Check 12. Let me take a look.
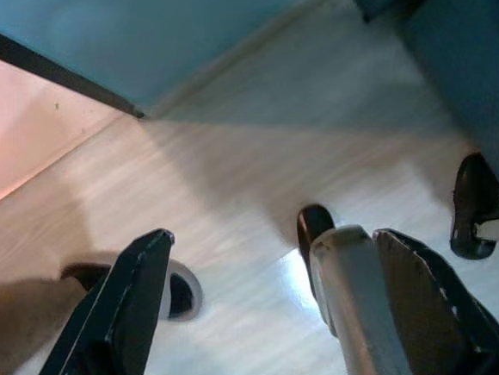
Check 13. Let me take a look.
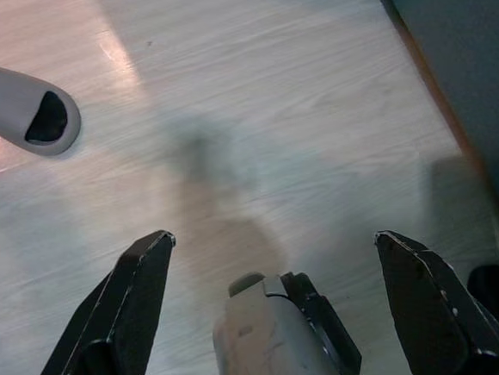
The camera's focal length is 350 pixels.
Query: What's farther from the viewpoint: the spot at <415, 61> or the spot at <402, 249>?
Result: the spot at <415, 61>
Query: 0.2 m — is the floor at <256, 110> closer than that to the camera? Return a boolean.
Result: false
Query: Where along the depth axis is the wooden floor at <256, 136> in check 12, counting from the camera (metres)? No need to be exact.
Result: 0.63 m
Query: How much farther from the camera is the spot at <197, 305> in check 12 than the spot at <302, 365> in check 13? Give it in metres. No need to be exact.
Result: 0.48 m
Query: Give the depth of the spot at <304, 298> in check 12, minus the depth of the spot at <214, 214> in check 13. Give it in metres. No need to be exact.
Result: 0.10 m
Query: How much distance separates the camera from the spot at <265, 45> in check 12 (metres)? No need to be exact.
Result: 0.61 m
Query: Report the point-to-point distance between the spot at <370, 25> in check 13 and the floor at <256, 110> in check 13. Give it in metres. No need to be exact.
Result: 0.26 m
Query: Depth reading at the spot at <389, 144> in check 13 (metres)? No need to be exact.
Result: 0.57 m
